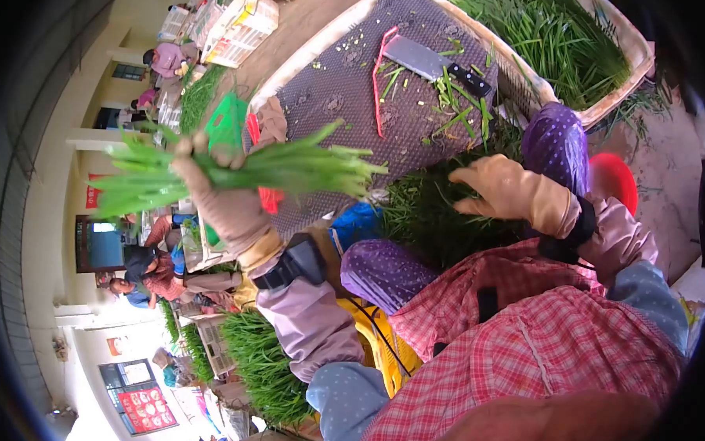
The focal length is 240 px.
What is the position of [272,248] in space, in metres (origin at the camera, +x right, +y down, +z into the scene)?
(-0.099, 0.035, 0.284)

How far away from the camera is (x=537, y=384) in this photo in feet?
0.350

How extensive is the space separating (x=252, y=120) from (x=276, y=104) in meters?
0.110

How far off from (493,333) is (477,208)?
0.595 ft

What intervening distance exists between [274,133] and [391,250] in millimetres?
449

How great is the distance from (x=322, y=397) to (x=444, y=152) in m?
0.441

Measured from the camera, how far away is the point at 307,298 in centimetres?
29.9

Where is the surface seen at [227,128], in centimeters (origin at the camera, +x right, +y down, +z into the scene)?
(-70.8, -51.6, 116.5)

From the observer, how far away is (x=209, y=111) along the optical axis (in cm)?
192.5

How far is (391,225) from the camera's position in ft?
2.793

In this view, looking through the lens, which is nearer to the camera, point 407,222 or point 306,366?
point 306,366

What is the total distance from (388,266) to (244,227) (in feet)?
0.993

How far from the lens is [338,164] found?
311mm

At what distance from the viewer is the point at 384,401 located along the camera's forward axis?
22.2 centimetres

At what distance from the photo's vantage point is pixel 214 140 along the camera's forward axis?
1.152 metres

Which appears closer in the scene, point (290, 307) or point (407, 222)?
point (290, 307)

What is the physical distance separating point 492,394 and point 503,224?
45.6 cm

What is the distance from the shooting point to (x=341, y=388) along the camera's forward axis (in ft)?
0.753

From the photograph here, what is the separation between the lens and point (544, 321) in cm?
17.6

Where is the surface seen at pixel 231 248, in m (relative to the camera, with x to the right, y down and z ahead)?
(-0.143, 0.034, 0.259)
